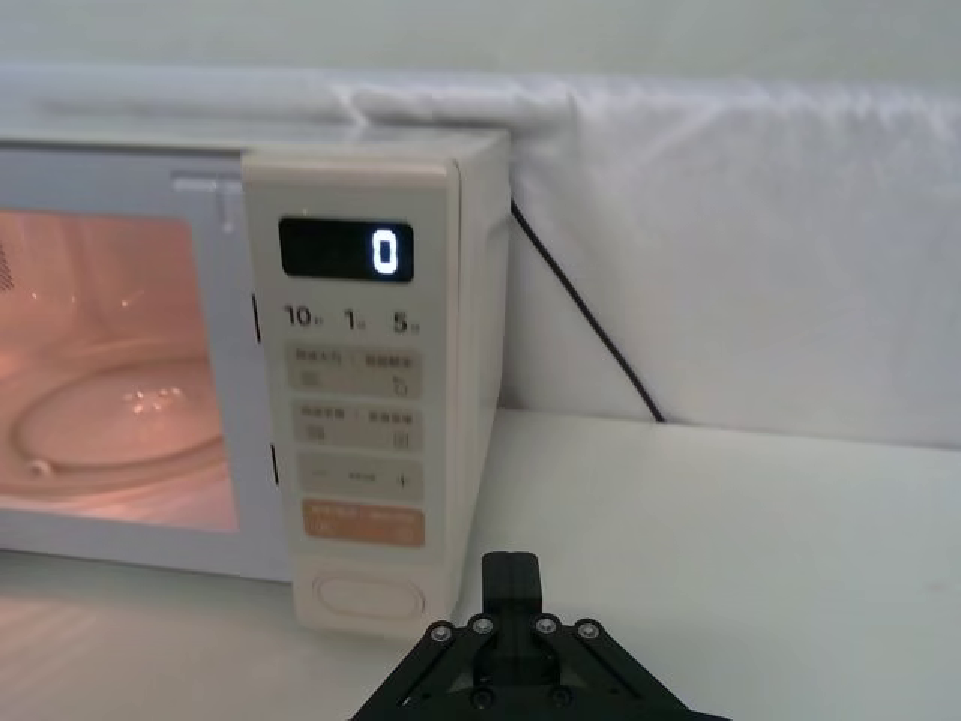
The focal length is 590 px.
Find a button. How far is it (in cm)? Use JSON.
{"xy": [361, 592], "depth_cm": 29.7}
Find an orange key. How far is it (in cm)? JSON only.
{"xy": [364, 523], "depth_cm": 27.9}
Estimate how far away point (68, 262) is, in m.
0.533
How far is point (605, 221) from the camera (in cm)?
49.1
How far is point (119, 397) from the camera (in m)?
0.448
